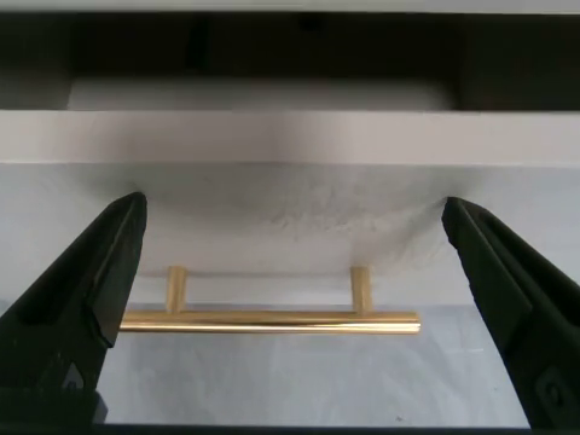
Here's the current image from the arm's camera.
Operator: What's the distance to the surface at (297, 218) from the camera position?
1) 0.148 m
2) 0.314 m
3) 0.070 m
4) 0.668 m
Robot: 1) 0.148 m
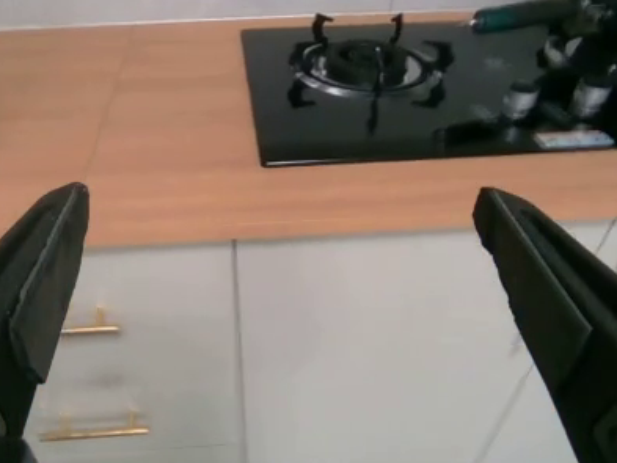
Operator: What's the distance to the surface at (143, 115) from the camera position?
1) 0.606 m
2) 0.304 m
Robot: 1) 0.606 m
